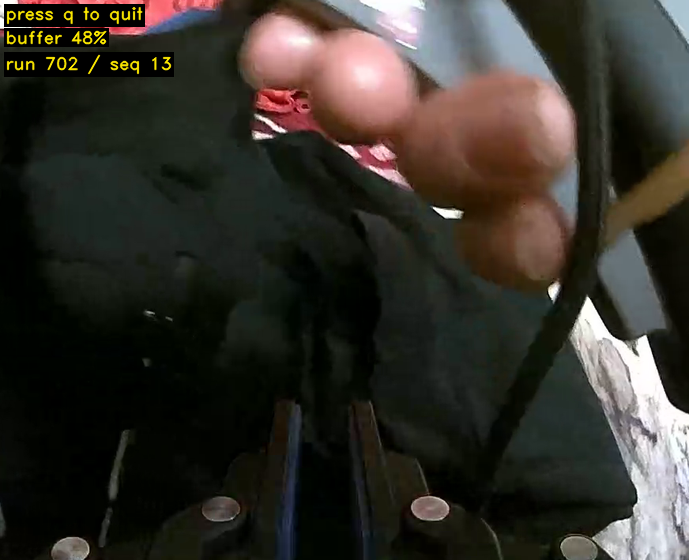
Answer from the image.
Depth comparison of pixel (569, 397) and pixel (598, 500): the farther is pixel (569, 397).
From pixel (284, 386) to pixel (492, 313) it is 113mm.
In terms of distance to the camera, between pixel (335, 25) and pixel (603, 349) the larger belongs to pixel (603, 349).
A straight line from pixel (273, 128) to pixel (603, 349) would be 258mm long.
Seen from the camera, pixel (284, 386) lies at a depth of 165mm.
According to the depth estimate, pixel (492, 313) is 227mm from the camera.
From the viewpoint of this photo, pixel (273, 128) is 299mm away.
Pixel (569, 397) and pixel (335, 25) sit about 199mm from each other.
